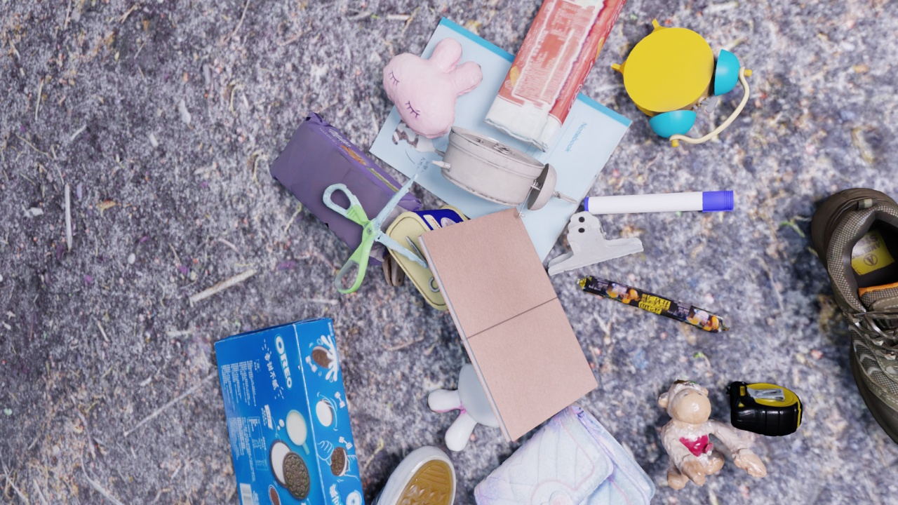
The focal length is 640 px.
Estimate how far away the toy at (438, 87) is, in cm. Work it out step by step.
Edges: (406, 125), (478, 64)
True size ≈ 10.5 cm
Apparent size = √((478 − 406)² + (125 − 64)²) = 94 px
Depth = focal length × true size ÷ apparent size = 640 × 10.5 ÷ 94 = 71.5 cm
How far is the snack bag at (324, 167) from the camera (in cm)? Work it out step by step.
Edges: (288, 140), (375, 216)
True size ≈ 13.6 cm
Apparent size = √((375 − 288)² + (216 − 140)²) = 116 px
Depth = focal length × true size ÷ apparent size = 640 × 13.6 ÷ 116 = 75.0 cm
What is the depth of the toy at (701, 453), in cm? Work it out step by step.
Edges: (682, 380), (682, 488)
True size ≈ 10.4 cm
Apparent size = 488 − 380 = 108 px
Depth = focal length × true size ÷ apparent size = 640 × 10.4 ÷ 108 = 61.6 cm
